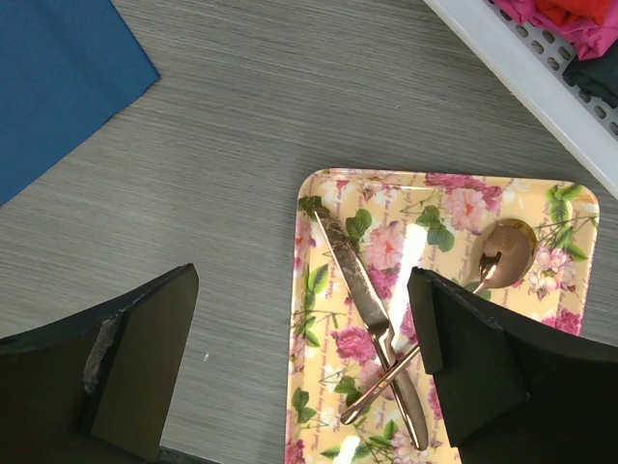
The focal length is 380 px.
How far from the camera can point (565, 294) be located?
0.932 feet

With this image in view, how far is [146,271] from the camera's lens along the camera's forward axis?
1.022 feet

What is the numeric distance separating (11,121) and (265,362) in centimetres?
28.4

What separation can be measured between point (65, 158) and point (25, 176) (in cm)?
3.8

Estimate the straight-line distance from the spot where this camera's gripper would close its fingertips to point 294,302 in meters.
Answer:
0.145

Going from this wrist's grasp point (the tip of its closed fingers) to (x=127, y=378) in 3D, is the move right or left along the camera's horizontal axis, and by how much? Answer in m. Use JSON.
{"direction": "left", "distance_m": 0.043}

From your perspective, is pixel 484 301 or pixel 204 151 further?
pixel 204 151

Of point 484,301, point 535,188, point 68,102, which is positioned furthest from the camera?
point 68,102

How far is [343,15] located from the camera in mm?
272

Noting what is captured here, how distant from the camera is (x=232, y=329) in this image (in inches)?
12.35

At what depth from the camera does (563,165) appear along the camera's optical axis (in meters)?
0.276

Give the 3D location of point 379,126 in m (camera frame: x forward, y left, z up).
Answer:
(0.281, -0.052, 0.078)

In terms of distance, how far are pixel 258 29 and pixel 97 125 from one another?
5.77 inches

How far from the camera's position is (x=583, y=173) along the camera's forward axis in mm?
275

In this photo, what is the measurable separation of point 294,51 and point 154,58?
0.350ft

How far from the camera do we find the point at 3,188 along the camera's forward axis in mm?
309

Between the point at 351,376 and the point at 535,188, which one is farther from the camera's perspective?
the point at 351,376

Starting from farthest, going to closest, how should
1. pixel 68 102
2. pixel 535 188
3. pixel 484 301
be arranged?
pixel 68 102
pixel 535 188
pixel 484 301

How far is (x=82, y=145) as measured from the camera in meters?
0.300

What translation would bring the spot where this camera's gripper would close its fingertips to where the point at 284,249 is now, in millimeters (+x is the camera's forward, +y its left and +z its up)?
(151, 18, 3)

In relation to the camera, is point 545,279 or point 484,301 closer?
point 484,301

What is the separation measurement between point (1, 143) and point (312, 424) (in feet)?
1.130

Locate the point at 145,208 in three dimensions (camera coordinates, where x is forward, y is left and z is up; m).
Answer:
(0.304, 0.133, 0.019)

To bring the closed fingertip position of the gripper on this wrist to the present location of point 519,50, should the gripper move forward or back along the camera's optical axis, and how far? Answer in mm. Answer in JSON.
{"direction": "forward", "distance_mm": 23}

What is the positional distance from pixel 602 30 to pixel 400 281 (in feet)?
0.670

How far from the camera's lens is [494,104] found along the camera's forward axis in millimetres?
273

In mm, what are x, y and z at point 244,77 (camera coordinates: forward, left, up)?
(283, 49, 115)
